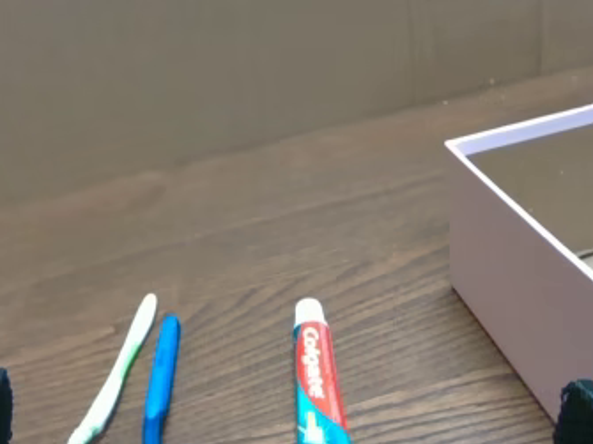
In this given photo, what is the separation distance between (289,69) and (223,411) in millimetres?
370

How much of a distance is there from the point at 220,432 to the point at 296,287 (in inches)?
4.75

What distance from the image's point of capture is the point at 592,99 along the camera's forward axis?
1.852ft

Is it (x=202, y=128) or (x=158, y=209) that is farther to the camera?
(x=202, y=128)

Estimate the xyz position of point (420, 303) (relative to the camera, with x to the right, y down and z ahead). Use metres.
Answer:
(0.077, 0.051, 0.365)

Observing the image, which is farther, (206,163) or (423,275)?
(206,163)

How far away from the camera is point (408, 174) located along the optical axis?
506 millimetres

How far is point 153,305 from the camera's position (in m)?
0.40

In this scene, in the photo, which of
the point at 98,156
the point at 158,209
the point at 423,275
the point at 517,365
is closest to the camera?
the point at 517,365

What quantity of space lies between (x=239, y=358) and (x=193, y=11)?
34.2 cm

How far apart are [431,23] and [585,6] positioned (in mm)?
173

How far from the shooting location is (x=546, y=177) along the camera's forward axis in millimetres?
343

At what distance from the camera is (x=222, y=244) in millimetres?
464

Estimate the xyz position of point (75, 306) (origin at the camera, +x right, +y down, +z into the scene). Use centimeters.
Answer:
(-16.6, 6.3, 42.8)

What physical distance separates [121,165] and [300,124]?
0.639 ft

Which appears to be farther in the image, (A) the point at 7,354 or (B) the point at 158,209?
(B) the point at 158,209

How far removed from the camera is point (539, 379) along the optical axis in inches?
11.23

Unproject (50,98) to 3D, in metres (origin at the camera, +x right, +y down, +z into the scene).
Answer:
(-0.241, -0.121, 0.550)

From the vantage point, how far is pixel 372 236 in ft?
1.43

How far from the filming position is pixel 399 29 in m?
0.58

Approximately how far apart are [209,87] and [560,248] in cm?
42.1

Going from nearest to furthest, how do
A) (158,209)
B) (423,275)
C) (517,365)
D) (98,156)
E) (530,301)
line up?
(530,301)
(517,365)
(423,275)
(158,209)
(98,156)

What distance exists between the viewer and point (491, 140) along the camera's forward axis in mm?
322
